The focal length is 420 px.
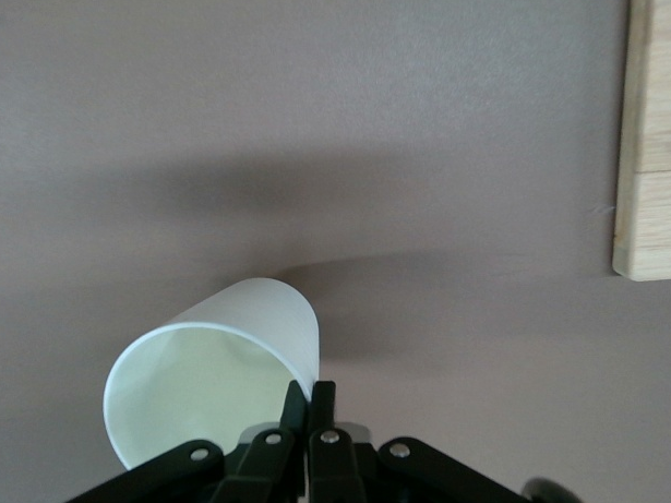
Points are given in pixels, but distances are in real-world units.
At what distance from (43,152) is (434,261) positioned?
21.2 cm

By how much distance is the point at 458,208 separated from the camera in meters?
0.216

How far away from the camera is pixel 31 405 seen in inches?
10.28

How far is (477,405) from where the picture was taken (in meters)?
0.247

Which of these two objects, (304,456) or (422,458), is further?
(304,456)

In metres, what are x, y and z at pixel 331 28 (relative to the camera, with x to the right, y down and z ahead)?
(-0.002, -0.104, 0.196)

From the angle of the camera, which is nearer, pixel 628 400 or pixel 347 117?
pixel 347 117

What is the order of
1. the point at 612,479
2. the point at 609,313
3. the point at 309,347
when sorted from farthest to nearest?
the point at 612,479, the point at 609,313, the point at 309,347

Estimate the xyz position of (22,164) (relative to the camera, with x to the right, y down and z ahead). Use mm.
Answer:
(-164, -46, 220)

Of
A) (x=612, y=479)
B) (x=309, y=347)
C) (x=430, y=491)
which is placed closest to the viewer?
(x=430, y=491)

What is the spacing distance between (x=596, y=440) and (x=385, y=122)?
8.87 inches

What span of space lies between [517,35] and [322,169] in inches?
4.35

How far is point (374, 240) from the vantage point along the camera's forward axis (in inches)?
8.77

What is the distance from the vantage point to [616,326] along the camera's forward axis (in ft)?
0.755

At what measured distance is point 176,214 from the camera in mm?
224

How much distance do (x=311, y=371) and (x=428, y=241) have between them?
9.9 centimetres

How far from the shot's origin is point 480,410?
24.8 cm

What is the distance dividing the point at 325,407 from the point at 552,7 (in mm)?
199

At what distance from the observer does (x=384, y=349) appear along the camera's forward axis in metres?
0.240

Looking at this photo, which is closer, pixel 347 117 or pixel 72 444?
pixel 347 117

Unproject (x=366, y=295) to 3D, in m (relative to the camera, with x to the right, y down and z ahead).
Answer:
(0.017, 0.024, 0.231)

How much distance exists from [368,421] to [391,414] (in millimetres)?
15

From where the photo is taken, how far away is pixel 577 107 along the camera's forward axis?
200mm
